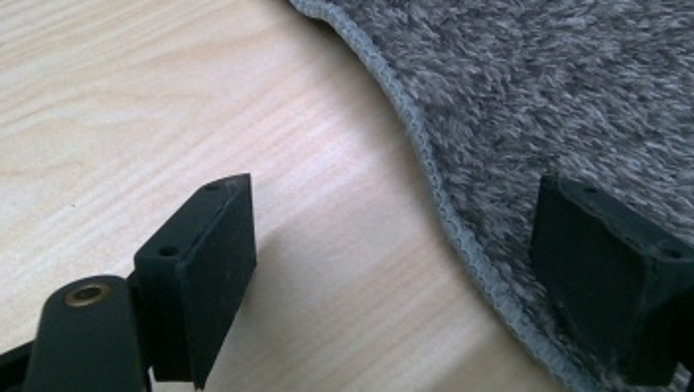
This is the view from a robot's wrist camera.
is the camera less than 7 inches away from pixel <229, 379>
Yes.
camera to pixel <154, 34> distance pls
Somewhere near 14.2 centimetres.
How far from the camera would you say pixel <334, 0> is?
I'd estimate 13.2 centimetres.
